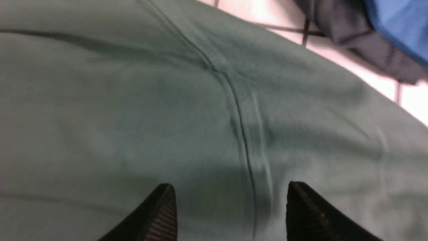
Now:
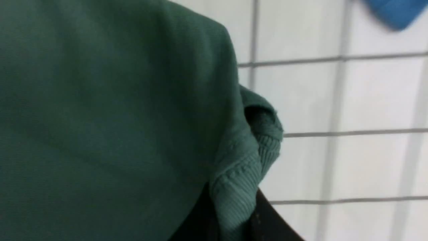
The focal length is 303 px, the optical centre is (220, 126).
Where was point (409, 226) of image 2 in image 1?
out of view
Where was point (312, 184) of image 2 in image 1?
out of view
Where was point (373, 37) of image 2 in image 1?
out of view
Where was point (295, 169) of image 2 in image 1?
out of view
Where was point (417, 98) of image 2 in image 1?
out of view
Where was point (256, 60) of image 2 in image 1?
out of view
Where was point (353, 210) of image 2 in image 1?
out of view
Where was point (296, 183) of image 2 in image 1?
out of view
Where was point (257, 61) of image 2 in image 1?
out of view
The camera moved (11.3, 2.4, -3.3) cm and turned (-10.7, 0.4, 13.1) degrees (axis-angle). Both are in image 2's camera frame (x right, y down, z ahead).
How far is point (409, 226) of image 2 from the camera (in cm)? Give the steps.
Same point in image 1: out of view, so can't triangulate
Depth by eye: about 17.4 cm
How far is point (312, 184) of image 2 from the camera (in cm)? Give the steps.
Same point in image 1: out of view, so can't triangulate
Depth by eye: about 17.2 cm
